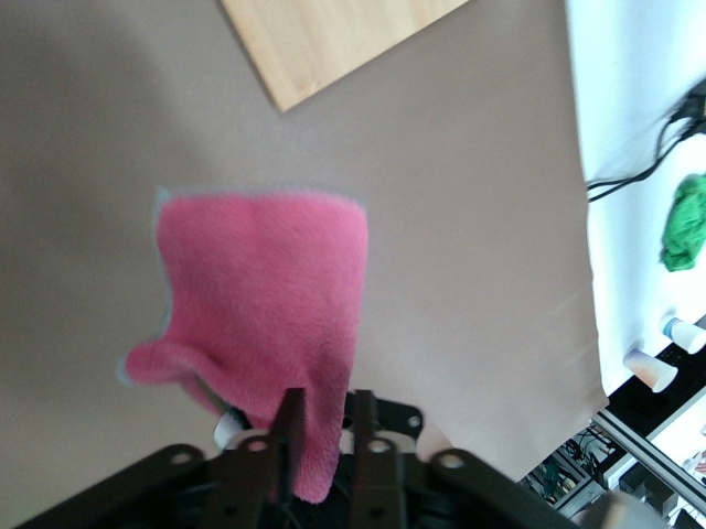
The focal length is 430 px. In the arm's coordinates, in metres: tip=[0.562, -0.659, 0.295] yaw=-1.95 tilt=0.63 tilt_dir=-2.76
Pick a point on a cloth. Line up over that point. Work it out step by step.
Cloth: pixel (266, 269)
Spot straight below the gripper: (329, 430)
Offset right in the picture ≈ -0.007 m
Offset up in the picture ≈ 0.055 m
Picture right, in the arm's axes = (cos(yaw), sin(yaw)) = (cos(-1.95), sin(-1.95)) = (-0.370, -0.929)
Picture up, in the arm's axes = (-sin(yaw), cos(yaw)) = (0.929, -0.370)
Move = offset right × picture right + offset up × picture up = -0.007 × (-0.370, -0.929) + 0.055 × (0.929, -0.370) = (0.054, -0.014) m
Target = tip + move = (0.562, -0.659) + (0.054, -0.014) = (0.616, -0.673) m
Distance to move = √(0.054² + (-0.014)²) = 0.056 m
Lined up before the move (within 0.02 m)? 0.056 ≥ 0.02, so no
